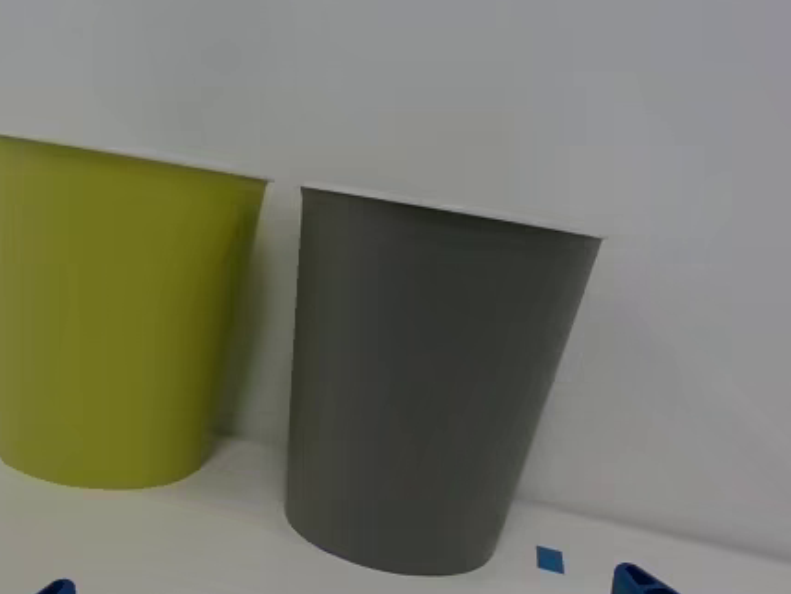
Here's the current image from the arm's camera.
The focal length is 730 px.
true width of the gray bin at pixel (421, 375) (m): 0.16
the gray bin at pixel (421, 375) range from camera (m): 0.42
